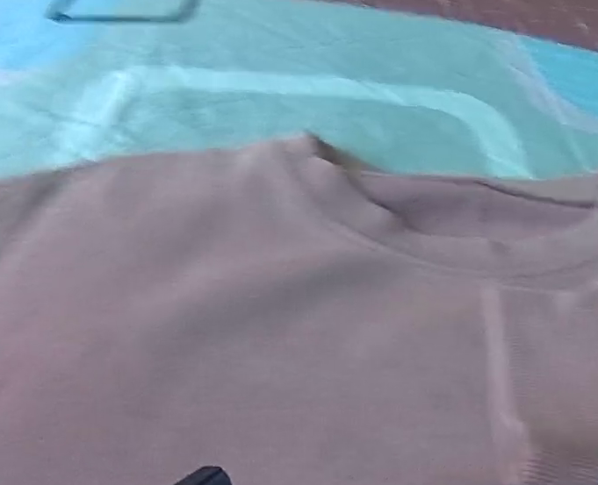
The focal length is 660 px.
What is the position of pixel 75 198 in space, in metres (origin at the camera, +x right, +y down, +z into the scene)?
(-0.097, -0.020, 0.273)

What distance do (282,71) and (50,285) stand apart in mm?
204

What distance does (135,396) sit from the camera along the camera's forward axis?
7.98 inches

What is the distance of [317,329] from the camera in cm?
22.5

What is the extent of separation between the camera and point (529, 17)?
3.791 feet

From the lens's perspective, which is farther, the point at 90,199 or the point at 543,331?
the point at 90,199

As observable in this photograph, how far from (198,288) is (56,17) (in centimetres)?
28.3

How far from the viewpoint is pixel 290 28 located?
429mm

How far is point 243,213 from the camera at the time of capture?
27.1 centimetres

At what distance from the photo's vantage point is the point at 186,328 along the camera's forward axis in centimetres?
22.4

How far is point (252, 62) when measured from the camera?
38.5cm

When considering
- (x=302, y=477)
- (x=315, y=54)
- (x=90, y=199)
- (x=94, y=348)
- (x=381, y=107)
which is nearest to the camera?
(x=302, y=477)

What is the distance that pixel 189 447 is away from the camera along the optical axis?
0.625 ft

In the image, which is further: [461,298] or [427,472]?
[461,298]

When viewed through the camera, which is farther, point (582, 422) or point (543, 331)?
point (543, 331)

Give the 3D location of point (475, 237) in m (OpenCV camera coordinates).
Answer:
(0.076, -0.003, 0.277)

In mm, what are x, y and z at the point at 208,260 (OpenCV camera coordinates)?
(-35, 7, 249)

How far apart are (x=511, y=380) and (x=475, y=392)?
0.047ft

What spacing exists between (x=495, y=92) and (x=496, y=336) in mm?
219

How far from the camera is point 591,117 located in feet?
1.293

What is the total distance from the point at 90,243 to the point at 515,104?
270 mm

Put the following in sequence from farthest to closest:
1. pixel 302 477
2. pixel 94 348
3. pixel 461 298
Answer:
1. pixel 461 298
2. pixel 94 348
3. pixel 302 477
